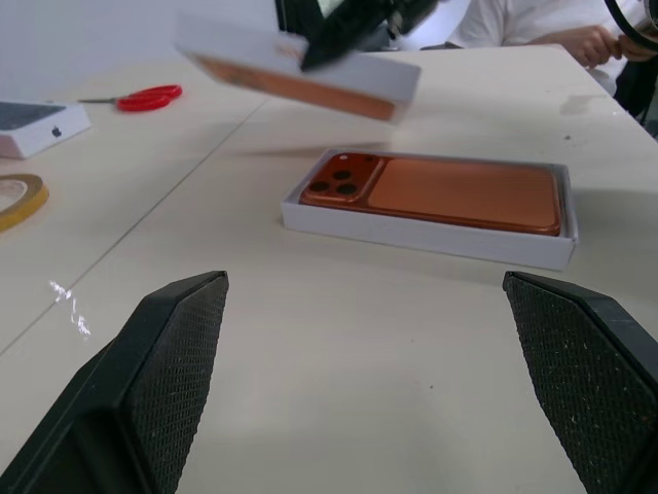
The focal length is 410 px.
[INFO] relative depth the lid at pixel 308,77 wrt the point at 619,309: 9.0 in
[INFO] relative depth the point at 360,201 wrt the point at 400,454: 4.6 in
[INFO] relative depth the point at 569,138 wrt the shallow white box at pixel 411,230: 4.4 in
[INFO] relative depth the point at 582,108 wrt the point at 320,163: 4.2 in
[INFO] the shallow white box at pixel 411,230 → the point at 360,201 length: 1.6 in
[INFO] camera range to the point at 71,255: 11.2 in
